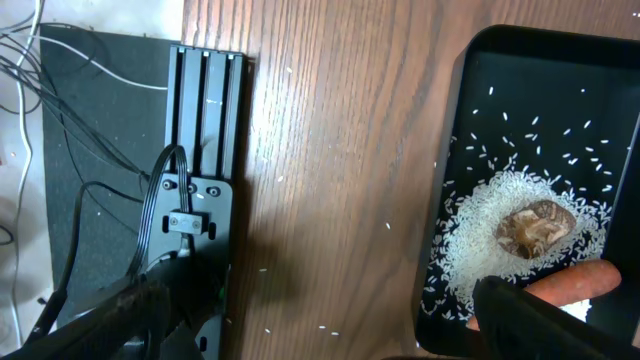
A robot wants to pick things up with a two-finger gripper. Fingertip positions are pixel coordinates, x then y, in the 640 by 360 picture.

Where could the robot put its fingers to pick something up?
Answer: [[486, 250], [570, 199]]

